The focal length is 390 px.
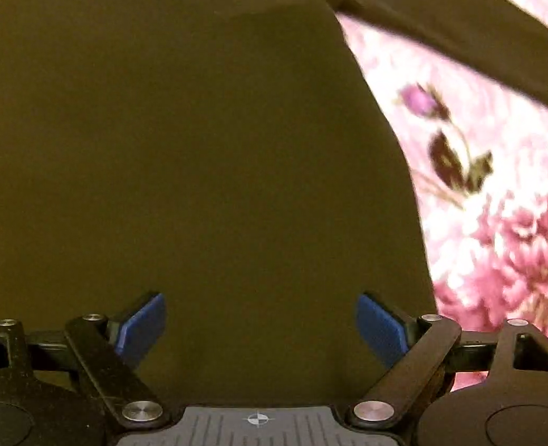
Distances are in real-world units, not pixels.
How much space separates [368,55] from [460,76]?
0.099 m

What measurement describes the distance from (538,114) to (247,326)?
362mm

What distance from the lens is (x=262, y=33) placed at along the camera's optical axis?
0.348 meters

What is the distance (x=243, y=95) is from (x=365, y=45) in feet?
0.454

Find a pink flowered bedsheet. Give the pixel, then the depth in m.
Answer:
(538, 253), 0.307 m

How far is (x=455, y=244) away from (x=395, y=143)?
98 mm

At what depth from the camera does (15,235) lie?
291 mm

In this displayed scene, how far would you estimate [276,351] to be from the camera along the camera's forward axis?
27.2 cm

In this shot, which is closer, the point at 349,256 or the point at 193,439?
the point at 193,439

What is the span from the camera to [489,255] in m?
0.306

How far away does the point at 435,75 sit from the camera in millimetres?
352

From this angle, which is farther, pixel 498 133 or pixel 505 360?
pixel 498 133

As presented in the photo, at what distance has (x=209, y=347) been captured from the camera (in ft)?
0.893

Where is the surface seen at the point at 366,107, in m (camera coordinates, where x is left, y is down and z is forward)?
(-0.079, -0.097, 0.323)

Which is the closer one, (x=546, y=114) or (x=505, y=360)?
(x=505, y=360)

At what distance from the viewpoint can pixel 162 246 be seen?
0.959 ft

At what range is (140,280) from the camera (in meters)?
0.285

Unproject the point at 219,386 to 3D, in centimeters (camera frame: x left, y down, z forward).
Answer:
(3.7, 11.5, 26.3)
